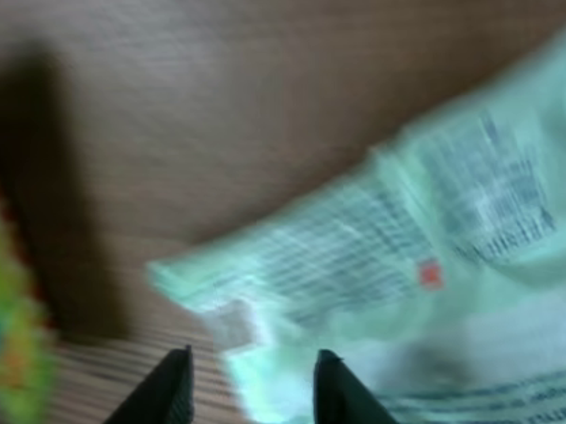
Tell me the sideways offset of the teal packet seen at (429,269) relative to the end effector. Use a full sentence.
The lateral shift required before the jaws line up with the teal packet seen at (429,269) is 4.6 cm to the right.
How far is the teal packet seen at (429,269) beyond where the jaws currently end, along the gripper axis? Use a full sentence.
The forward offset of the teal packet seen at (429,269) from the gripper's fingertips along the gripper's axis is 2.5 cm.
